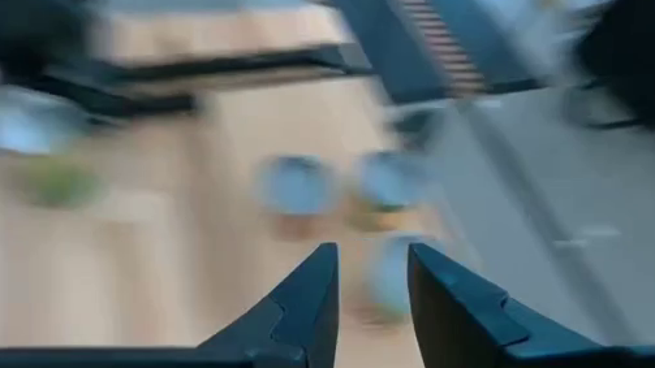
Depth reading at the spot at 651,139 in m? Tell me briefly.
Roughly 2.06m.
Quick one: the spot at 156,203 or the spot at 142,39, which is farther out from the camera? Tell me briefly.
I think the spot at 142,39.
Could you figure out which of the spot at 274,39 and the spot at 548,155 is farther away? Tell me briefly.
The farther one is the spot at 548,155.
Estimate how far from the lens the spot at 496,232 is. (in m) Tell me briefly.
1.58m or so.
